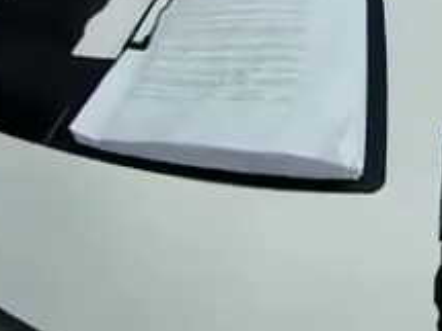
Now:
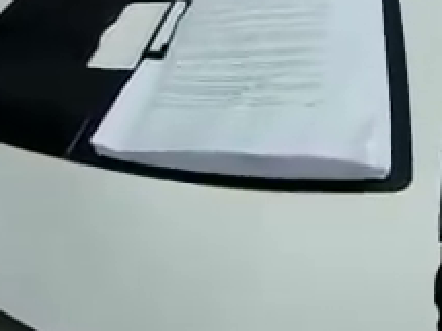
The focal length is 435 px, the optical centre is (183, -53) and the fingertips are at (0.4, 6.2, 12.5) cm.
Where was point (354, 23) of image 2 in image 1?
[336, 21]
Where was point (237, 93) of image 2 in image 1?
[215, 87]
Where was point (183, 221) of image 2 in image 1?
[164, 214]
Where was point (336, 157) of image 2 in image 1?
[310, 155]
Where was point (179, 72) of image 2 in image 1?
[159, 64]
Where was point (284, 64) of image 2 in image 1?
[264, 59]
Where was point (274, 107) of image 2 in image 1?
[251, 102]
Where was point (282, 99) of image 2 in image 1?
[260, 94]
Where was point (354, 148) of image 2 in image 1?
[329, 146]
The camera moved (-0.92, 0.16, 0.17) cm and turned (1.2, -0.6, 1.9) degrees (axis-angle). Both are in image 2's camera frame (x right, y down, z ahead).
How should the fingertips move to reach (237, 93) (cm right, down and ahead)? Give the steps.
Same point in image 1: (215, 87)
Lens distortion: too large to triangulate
Estimated depth ~ 31.2 cm
Right of the camera ~ 4.0 cm
Down from the camera ~ 11.0 cm
From the fingertips = (right, down, depth) - fingertips = (4.0, 11.0, 31.2) - (0.4, 6.2, 12.5) = (3.6, 4.8, 18.7) cm
Would the fingertips close on that exact spot? no
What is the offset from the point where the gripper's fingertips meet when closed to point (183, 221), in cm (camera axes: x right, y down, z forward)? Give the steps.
Same point in image 1: (164, 214)
Lens distortion: too large to triangulate
Estimated depth ~ 23.8 cm
Right of the camera ~ 0.0 cm
Down from the camera ~ 17.4 cm
From the fingertips = (right, down, depth) - fingertips = (0.0, 17.4, 23.8) - (0.4, 6.2, 12.5) = (-0.4, 11.2, 11.3) cm
Would the fingertips close on that exact spot? no
